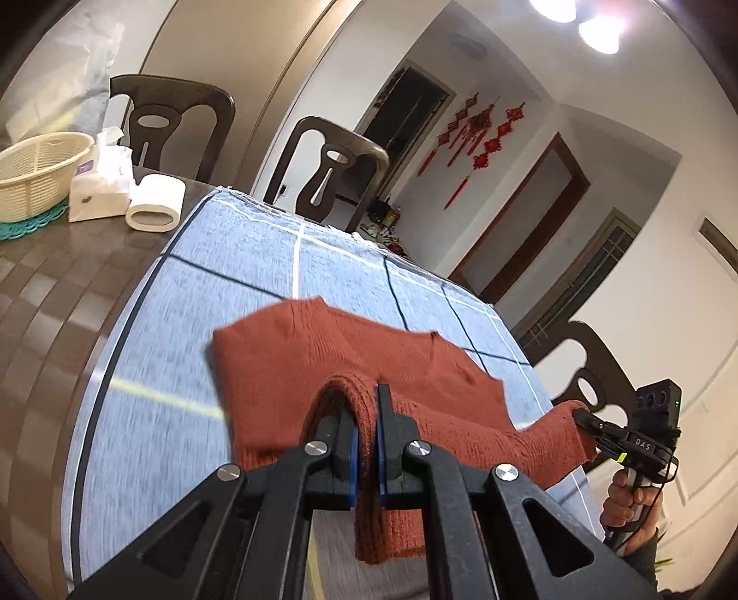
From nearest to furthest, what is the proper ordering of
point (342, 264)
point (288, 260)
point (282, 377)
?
1. point (282, 377)
2. point (288, 260)
3. point (342, 264)

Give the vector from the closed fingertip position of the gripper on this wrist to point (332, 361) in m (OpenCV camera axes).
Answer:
(-0.032, 0.009, 0.150)

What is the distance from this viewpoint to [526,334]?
9.253ft

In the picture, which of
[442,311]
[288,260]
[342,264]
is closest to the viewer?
[288,260]

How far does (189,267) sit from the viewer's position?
0.258 meters

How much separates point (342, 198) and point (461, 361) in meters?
3.383

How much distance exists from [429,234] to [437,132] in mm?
1522

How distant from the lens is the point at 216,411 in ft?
0.602

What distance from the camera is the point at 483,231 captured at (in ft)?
7.691

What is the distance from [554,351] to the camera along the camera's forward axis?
27.00 inches

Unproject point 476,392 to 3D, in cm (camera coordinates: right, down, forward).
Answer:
(16.0, 10.7, 37.4)

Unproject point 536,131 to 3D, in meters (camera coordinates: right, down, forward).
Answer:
(1.476, -1.595, 1.712)

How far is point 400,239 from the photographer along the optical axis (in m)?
3.155

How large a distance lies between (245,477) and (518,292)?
11.012ft

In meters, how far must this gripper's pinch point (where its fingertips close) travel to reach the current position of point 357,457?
0.047

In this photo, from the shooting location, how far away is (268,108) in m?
0.718

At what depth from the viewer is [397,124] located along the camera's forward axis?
120.29 inches

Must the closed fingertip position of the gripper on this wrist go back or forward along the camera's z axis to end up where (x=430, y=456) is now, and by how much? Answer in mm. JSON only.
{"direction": "back", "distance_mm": 53}

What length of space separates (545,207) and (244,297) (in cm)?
335.5

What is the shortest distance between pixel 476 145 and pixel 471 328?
2705mm

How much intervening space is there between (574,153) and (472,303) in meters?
2.633

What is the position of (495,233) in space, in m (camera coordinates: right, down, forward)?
(1.501, -0.959, 2.926)

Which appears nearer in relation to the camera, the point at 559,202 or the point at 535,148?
the point at 535,148

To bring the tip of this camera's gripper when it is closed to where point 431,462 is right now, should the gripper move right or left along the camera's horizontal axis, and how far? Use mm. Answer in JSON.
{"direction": "right", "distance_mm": 20}

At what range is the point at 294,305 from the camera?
30.2 centimetres

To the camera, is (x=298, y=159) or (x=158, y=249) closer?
(x=158, y=249)
